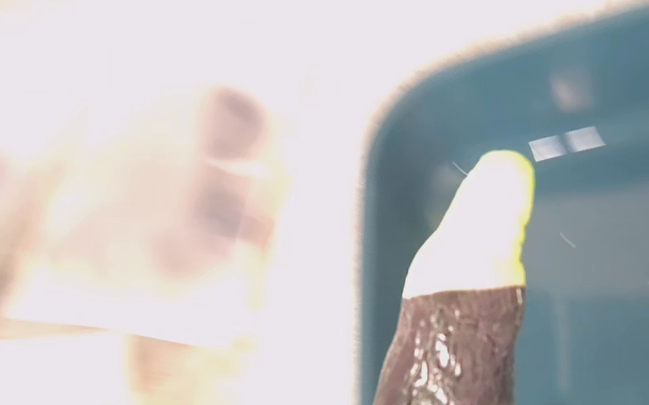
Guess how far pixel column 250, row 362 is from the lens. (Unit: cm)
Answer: The camera is 30.6 cm from pixel column 250, row 362.
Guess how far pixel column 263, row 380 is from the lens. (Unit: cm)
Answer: The camera is 29.5 cm from pixel column 263, row 380.
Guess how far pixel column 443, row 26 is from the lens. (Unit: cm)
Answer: The camera is 33.7 cm from pixel column 443, row 26.
